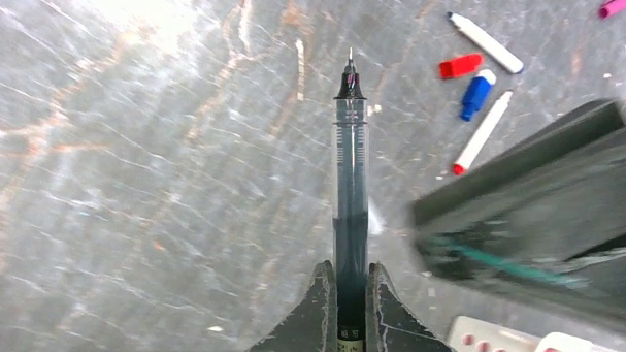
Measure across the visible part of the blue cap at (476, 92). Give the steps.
Physical size: about 4.3 cm
Edge pixels: (463, 119), (489, 70)
Apparent size = sqrt((489 - 463)^2 + (119 - 70)^2) = 55 px
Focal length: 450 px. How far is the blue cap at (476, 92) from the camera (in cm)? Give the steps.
Depth = focal length * physical size / apparent size = 450 * 4.3 / 55 = 35.2 cm
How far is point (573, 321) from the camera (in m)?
0.473
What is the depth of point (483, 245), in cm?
11.4
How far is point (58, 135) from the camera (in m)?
0.197
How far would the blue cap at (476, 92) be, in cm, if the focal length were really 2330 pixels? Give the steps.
Depth = focal length * physical size / apparent size = 2330 * 4.3 / 55 = 182.2 cm
